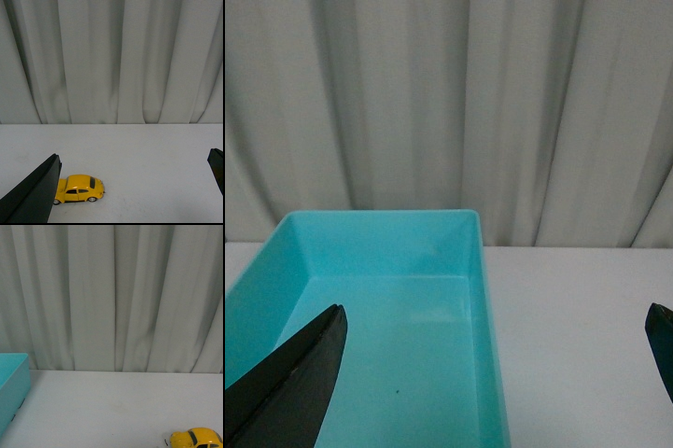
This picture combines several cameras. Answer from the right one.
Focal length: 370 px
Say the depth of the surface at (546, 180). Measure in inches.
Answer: 21.0
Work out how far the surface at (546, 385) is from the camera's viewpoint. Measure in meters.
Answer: 0.379
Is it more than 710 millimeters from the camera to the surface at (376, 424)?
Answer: No.
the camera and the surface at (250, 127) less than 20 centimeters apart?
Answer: No.
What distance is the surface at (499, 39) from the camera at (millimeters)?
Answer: 424
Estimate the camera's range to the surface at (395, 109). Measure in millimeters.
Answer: 473
